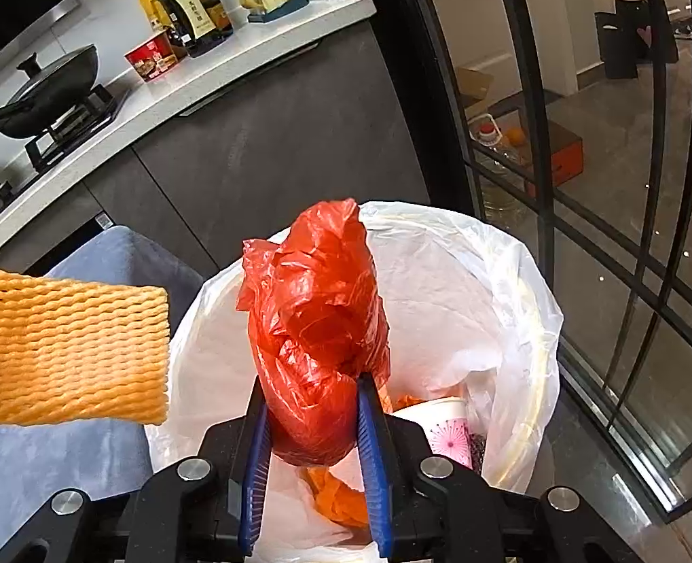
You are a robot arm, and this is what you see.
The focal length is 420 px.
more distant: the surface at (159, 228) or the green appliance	no green appliance in this image
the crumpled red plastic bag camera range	10.9 centimetres
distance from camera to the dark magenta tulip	dark magenta tulip not found
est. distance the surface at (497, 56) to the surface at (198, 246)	67.1 centimetres
